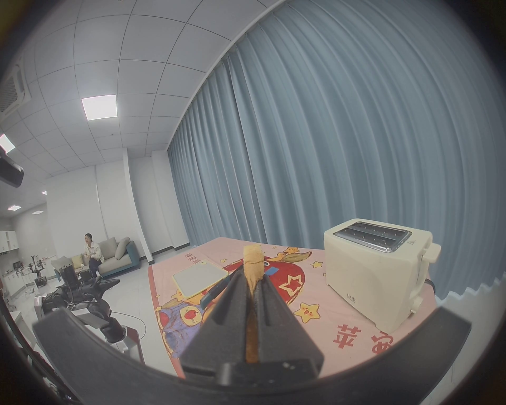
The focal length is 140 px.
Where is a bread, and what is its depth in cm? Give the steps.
Pixel: (253, 262)
Edges: (243, 269), (264, 269)
Span in pixels = 264 - 243 = 21 px
Physical span ≈ 1.3 cm
Distance from the camera = focal length * physical span / span in pixels = 140 * 1.3 / 21 = 8.7 cm
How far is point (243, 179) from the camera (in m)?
1.44
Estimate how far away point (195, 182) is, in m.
2.38
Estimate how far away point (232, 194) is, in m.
1.65
